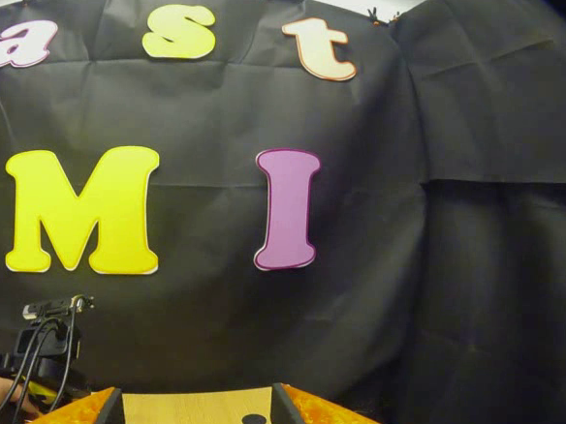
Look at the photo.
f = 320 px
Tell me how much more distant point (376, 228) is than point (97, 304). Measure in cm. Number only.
27.8
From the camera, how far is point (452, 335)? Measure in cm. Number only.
68.9
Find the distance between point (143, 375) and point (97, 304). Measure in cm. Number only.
24.5
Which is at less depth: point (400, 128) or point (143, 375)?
point (143, 375)
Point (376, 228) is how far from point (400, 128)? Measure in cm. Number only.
35.8
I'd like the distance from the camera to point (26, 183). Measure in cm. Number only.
53.2
